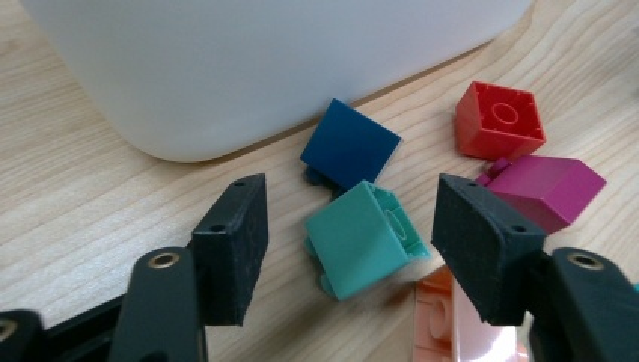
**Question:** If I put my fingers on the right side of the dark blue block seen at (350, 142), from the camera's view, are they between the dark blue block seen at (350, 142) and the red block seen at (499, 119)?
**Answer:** Yes.

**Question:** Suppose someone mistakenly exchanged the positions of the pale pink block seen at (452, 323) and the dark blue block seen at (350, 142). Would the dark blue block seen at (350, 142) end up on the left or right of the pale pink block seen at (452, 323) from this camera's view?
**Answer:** Right.

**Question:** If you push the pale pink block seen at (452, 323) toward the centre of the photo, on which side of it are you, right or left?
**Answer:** Right.

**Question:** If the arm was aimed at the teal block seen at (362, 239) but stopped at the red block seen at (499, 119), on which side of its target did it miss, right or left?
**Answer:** Right.

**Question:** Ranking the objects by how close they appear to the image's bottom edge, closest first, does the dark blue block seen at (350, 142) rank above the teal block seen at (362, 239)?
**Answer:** No.

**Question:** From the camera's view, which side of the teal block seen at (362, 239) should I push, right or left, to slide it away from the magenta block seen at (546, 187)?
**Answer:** Right.

